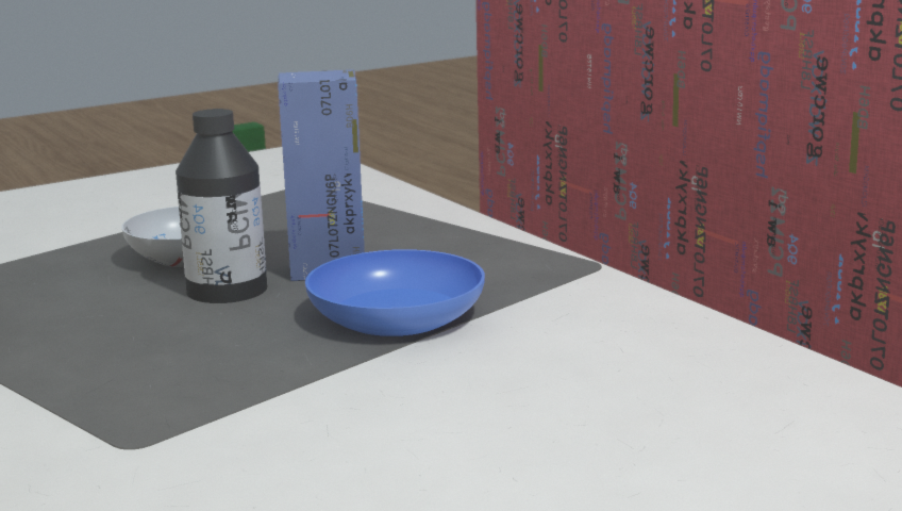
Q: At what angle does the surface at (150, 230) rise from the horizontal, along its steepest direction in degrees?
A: 53
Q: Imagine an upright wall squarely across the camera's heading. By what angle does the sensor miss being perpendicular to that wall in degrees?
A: 72
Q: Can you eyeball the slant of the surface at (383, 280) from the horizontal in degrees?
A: 41
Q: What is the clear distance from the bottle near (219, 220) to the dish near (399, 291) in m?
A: 0.055
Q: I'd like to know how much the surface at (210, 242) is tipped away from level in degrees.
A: 90
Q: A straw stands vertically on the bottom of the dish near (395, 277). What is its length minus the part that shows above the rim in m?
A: 0.025
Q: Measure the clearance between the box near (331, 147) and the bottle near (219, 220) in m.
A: 0.019
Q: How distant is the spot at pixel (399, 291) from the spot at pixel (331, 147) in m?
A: 0.122
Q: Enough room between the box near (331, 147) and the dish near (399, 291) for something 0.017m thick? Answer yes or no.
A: yes
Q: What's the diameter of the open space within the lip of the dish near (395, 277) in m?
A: 0.125
